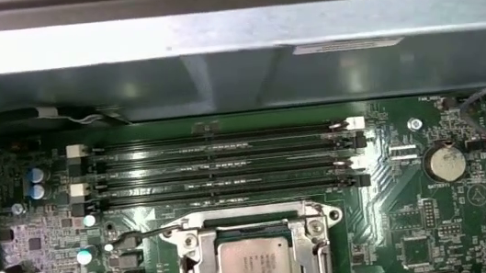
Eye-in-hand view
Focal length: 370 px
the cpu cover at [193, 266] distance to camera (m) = 0.201
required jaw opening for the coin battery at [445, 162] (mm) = 23
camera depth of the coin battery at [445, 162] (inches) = 8.0
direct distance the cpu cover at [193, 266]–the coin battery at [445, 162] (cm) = 15.2
